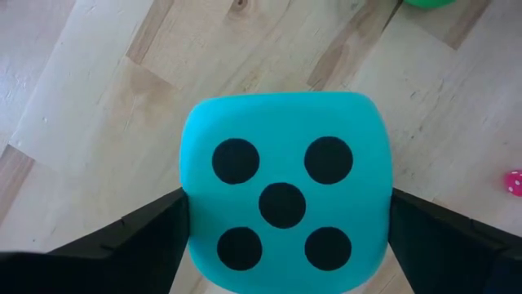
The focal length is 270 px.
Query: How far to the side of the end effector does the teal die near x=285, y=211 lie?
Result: About 2mm left, I think.
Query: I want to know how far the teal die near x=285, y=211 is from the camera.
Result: That's 96mm.
